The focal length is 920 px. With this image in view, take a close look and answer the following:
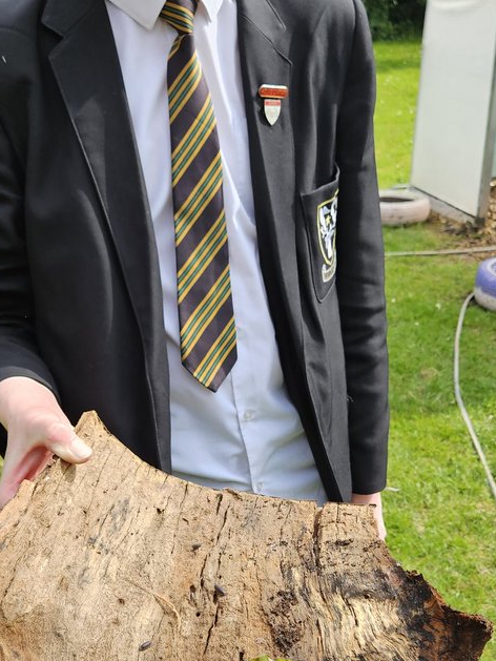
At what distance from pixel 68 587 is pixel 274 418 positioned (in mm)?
620

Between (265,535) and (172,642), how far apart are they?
0.82ft

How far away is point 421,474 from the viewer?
15.9 feet

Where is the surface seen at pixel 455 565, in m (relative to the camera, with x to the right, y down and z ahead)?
(0.93, 1.06, 4.11)

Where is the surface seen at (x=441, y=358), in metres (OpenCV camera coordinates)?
(1.30, 0.20, 6.22)

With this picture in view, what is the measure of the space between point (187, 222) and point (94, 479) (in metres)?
0.48

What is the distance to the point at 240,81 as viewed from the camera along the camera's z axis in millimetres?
1727

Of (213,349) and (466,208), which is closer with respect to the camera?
(213,349)

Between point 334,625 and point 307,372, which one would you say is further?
point 307,372

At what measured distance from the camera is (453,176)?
30.8 feet

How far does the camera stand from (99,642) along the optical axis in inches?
48.3

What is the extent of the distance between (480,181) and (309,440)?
7.56m

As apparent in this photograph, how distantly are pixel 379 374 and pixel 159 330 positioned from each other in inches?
25.0

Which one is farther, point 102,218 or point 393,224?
point 393,224

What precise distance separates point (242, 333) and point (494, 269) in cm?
575

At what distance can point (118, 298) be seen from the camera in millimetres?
1571

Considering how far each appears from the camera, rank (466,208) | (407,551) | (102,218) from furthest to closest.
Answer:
(466,208)
(407,551)
(102,218)

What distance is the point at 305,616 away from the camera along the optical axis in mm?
1303

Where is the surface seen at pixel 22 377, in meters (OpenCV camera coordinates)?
(-0.37, 0.08, 1.46)

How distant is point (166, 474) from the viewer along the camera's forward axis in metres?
1.54

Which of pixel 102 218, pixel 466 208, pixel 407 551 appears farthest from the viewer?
pixel 466 208

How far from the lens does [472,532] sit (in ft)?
14.3

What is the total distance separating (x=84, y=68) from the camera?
61.3 inches
